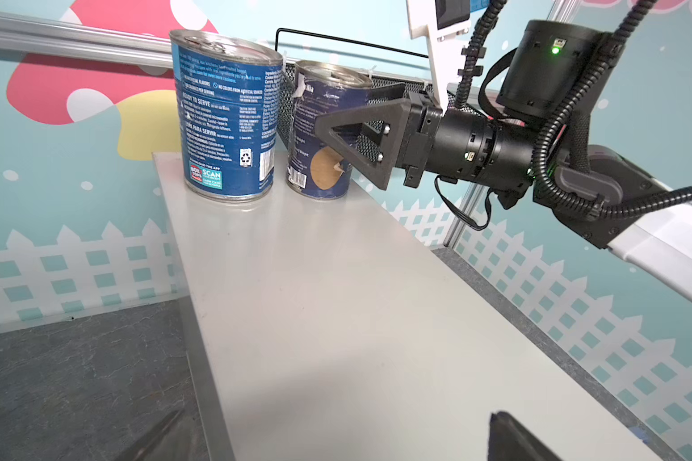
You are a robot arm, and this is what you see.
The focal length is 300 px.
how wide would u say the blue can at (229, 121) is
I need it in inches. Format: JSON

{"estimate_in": 3.0}

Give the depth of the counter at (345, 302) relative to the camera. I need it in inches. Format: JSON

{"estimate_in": 8.4}

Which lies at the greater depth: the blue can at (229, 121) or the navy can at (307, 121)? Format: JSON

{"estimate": "navy can"}

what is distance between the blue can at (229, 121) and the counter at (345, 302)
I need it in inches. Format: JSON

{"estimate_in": 6.3}

